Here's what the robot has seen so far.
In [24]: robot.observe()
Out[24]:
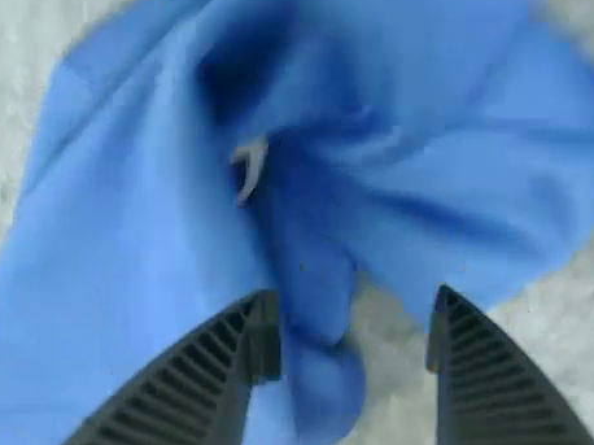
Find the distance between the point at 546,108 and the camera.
0.203 m
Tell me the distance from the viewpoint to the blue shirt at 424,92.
0.206 m
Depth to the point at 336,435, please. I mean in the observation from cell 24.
0.230 m
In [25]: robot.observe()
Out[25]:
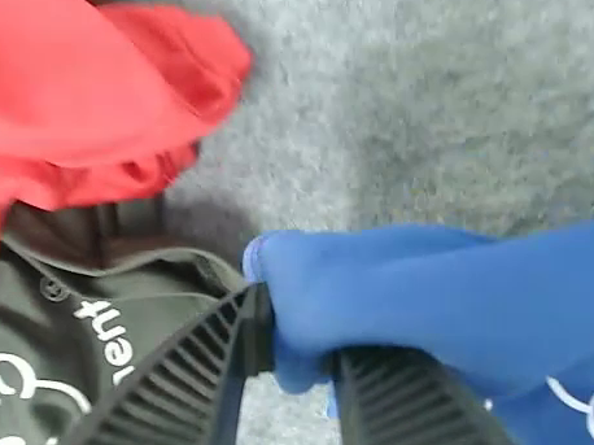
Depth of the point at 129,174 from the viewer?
0.248 m
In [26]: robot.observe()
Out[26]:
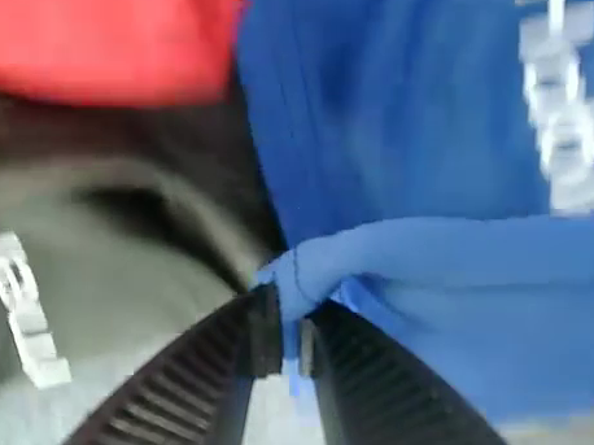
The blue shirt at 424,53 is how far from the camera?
0.138 m
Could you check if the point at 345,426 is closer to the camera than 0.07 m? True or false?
false
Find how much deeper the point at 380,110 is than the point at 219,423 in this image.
0.052 m
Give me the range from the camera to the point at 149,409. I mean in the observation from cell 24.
0.094 m
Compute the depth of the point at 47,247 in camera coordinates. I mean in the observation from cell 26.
0.165 m
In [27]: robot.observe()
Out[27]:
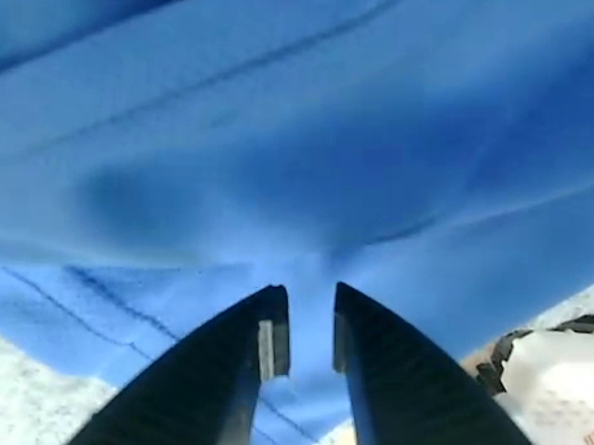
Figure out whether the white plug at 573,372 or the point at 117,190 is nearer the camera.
the point at 117,190
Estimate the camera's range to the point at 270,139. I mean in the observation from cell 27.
0.113 m
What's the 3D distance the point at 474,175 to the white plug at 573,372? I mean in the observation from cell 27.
0.107 m
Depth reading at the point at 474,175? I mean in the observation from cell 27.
0.135 m
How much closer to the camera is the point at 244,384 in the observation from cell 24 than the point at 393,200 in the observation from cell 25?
0.152 m
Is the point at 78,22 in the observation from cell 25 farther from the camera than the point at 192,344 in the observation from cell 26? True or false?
true
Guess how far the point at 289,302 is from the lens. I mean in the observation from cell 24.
0.214 m
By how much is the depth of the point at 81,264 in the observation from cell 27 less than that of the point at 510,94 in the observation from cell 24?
0.083 m
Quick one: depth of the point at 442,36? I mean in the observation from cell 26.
0.137 m
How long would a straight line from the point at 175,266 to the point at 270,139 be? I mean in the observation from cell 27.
0.037 m
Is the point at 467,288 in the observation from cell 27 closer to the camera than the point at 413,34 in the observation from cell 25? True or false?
true
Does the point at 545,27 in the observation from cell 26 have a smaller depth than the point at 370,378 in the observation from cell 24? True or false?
true
